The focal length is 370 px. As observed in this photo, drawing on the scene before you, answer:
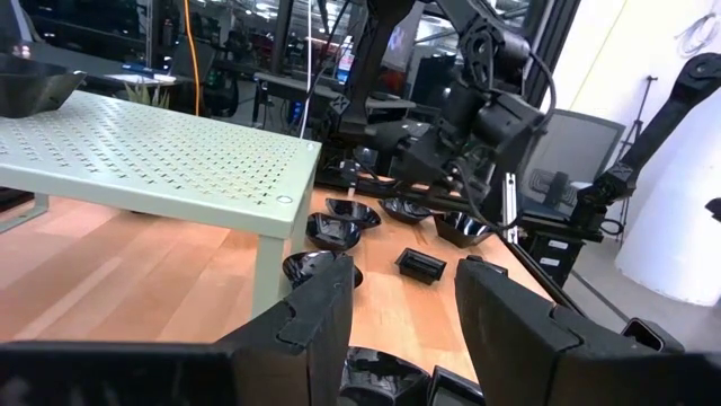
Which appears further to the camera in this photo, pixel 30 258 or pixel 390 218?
pixel 390 218

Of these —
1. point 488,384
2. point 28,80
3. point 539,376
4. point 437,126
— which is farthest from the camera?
point 437,126

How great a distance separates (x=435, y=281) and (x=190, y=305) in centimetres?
29.6

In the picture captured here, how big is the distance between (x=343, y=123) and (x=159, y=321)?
459mm

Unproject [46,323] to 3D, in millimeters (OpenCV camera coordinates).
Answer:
(-249, 91, 283)

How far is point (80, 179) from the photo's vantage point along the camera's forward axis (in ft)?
0.678

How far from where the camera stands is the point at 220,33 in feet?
8.093

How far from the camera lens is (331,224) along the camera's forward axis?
0.520 metres

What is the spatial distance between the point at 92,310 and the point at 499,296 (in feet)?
1.147

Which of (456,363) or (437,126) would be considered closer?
(456,363)

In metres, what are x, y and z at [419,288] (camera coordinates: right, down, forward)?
(0.071, 0.103, 0.461)

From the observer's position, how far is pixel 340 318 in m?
0.083

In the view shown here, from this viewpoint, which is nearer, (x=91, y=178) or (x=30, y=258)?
(x=91, y=178)

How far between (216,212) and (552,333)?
0.654ft

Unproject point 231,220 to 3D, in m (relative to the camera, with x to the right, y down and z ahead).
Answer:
(-0.081, 0.008, 0.222)

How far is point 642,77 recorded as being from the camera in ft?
7.624

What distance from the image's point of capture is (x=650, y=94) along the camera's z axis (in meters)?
2.369

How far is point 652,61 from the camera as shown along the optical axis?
2.295m

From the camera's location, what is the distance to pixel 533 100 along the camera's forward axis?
679 mm

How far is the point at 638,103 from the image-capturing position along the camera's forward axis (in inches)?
93.97

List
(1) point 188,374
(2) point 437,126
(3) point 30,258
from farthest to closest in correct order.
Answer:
1. (2) point 437,126
2. (3) point 30,258
3. (1) point 188,374

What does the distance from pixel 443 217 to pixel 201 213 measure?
52.8cm

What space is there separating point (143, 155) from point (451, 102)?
0.363 m
